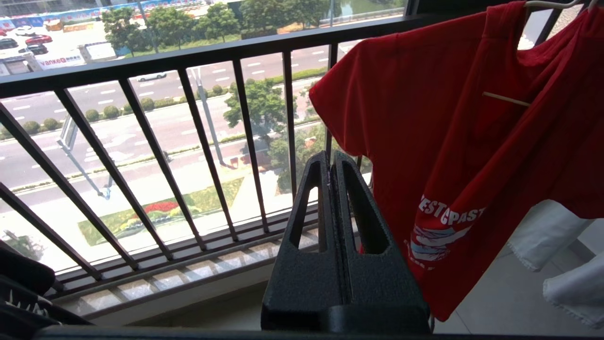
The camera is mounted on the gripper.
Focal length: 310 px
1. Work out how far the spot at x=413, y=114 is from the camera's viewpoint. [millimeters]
roughly 419 millimeters
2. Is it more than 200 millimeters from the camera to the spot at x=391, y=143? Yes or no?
yes
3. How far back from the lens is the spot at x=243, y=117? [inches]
roughly 33.4 inches
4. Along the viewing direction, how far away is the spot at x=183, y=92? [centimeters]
roughly 75.1 centimeters
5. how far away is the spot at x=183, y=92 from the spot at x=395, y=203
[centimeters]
roughly 56.3 centimeters
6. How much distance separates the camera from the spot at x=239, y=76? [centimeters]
roughly 76.5 centimeters
